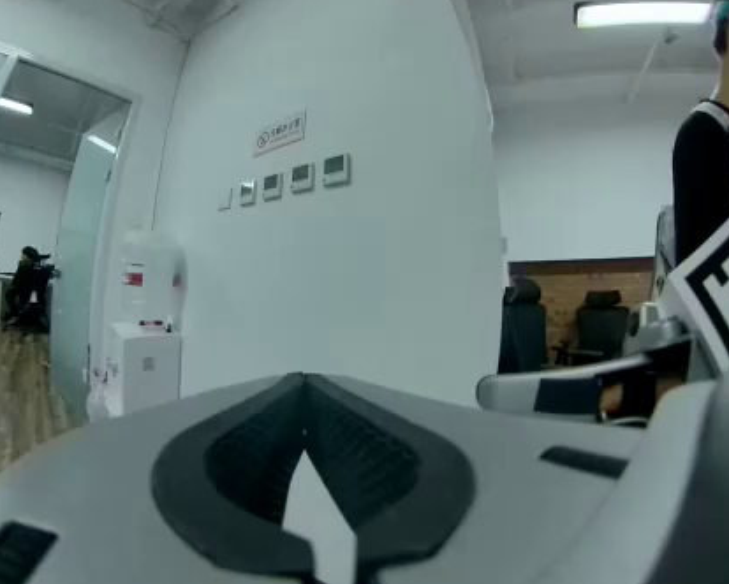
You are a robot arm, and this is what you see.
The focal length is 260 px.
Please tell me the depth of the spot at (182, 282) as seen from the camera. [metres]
about 1.090m

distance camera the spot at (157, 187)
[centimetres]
about 130.6cm

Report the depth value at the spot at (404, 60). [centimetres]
about 62.6cm

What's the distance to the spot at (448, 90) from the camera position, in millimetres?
about 582mm

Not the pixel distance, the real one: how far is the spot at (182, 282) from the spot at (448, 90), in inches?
about 51.7in

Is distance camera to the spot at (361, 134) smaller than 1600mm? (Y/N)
Y

